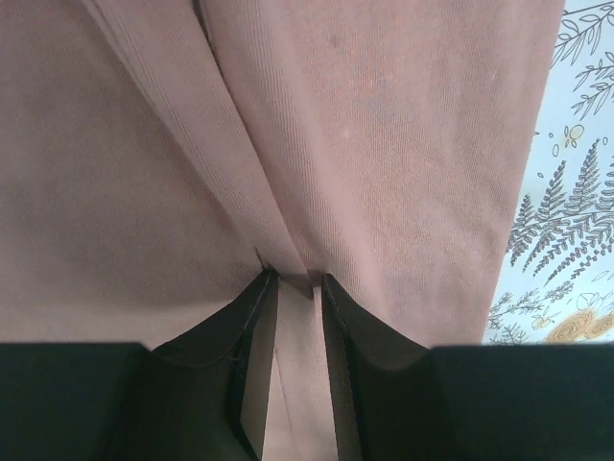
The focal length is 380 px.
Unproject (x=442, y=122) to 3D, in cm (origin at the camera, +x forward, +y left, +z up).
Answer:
(13.2, -5.1, 3.9)

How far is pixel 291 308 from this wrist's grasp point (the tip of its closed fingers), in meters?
0.02

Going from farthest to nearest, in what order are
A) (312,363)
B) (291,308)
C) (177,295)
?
(312,363), (291,308), (177,295)

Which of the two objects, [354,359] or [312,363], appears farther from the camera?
[312,363]

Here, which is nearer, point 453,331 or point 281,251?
point 281,251

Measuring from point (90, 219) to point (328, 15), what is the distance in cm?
9.2

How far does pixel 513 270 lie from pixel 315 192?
5.81 inches

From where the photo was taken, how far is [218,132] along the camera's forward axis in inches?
4.26

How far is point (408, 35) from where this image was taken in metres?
0.11

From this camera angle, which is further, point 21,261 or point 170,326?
point 170,326

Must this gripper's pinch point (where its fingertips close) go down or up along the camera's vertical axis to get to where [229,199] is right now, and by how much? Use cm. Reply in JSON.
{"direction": "up", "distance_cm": 2.9}

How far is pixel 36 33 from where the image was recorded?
0.283 ft

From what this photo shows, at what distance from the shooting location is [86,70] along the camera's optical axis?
0.305 ft

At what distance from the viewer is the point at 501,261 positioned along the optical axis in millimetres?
182

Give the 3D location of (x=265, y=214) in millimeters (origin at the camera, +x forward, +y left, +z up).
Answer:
(127, 11, 6)

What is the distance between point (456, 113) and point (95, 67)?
0.371 ft

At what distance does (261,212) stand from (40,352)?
0.10 metres

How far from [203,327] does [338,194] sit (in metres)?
0.07

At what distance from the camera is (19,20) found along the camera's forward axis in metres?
0.08

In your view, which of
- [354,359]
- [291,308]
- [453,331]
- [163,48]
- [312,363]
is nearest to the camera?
[354,359]

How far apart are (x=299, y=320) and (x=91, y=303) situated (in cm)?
8.2

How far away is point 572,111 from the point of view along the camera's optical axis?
0.509 feet

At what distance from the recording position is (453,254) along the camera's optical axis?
17.3cm

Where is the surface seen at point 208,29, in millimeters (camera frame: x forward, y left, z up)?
(92, 22, 51)

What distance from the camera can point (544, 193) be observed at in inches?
7.05

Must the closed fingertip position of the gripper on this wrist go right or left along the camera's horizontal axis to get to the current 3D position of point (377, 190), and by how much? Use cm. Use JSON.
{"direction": "right", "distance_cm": 3.1}

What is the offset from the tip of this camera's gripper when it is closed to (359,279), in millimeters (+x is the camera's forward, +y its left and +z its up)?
(7, -26, -1)
